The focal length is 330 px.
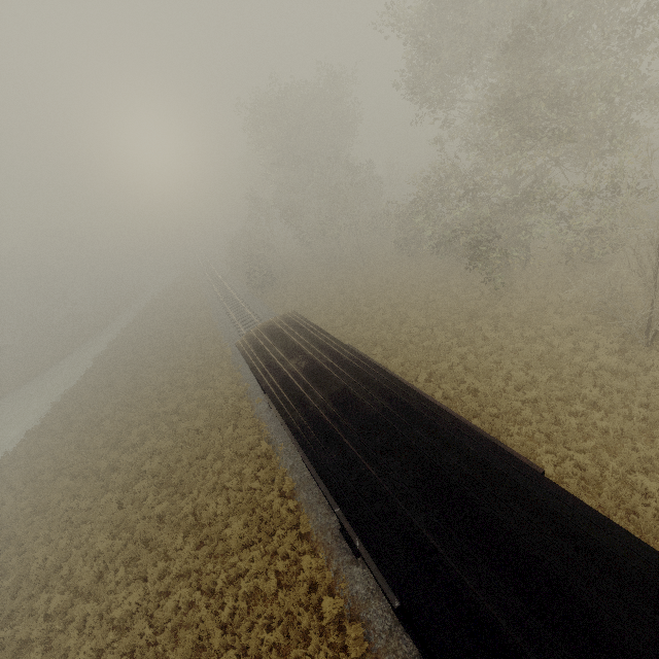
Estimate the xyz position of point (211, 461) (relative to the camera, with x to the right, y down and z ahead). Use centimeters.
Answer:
(-623, 700, 1742)

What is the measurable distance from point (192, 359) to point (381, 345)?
1733 cm

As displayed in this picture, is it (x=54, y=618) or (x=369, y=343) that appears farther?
(x=369, y=343)

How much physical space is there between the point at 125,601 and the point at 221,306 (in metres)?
29.9

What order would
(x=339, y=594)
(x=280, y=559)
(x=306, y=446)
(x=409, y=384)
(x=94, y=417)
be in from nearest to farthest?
1. (x=306, y=446)
2. (x=409, y=384)
3. (x=339, y=594)
4. (x=280, y=559)
5. (x=94, y=417)

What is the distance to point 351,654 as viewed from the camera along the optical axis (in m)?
8.88

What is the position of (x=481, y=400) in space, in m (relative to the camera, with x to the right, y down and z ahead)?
(6.76, 3.14, 14.67)

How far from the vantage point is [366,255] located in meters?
34.6

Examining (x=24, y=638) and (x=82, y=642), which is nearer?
(x=82, y=642)

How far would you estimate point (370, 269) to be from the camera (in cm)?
3306

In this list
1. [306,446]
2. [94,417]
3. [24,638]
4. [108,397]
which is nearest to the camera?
[306,446]

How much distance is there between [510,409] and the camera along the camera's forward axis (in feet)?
45.9

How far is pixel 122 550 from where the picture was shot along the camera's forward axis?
14.8 metres

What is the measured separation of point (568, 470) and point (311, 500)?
9248mm

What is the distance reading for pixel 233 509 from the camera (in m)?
14.6

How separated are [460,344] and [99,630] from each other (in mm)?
19769

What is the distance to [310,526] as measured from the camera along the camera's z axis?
12.4 meters

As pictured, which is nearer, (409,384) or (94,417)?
(409,384)

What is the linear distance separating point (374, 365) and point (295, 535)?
732 centimetres

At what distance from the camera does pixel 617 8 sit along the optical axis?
14.4 metres

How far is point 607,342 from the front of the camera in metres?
15.3
